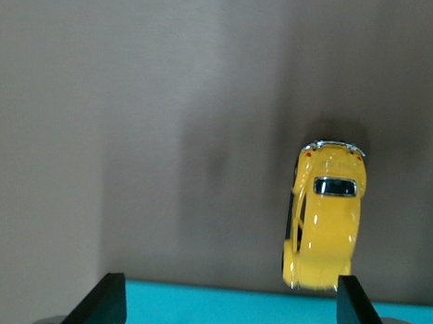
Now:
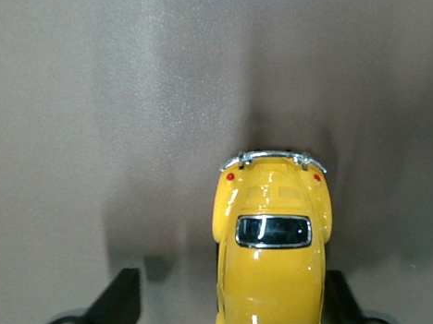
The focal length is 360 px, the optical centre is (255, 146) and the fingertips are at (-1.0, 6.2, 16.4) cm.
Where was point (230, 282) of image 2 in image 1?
[308, 212]
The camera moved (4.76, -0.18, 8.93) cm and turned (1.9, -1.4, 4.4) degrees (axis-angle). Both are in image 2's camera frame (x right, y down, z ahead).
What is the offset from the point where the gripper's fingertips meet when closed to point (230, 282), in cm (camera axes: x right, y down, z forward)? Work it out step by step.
In image 1: (308, 212)
Lens distortion: small
Corrected for the turn = (308, 212) rotated by (-1.9, 1.4, -4.4) degrees = (323, 220)
Parallax in x = 323 − 230 = 93 px
Pixels from centre = 323 − 255 = 68 px
Depth = (focal length × move right − pixels from centre × move ahead) ÷ parallax = (360 × 4.76 − 68 × 8.93) ÷ 93 = (1713.6 − 607.24) ÷ 93 = 1106.36 ÷ 93 = 11.9 cm
Right of the camera = (x − centre x) × depth ÷ focal length = (230 − 255) × 11.9 ÷ 360 = -0.8 cm
Down from the camera = (y − centre y) × depth ÷ focal length = (282 − 146) × 11.9 ÷ 360 = 4.5 cm
Offset = (right, down, depth) − fingertips = (-0.8, 4.5, 11.9) − (-1.0, 6.2, 16.4) = (0.2, -1.7, -4.5) cm
Is that point where the fingertips would close? no
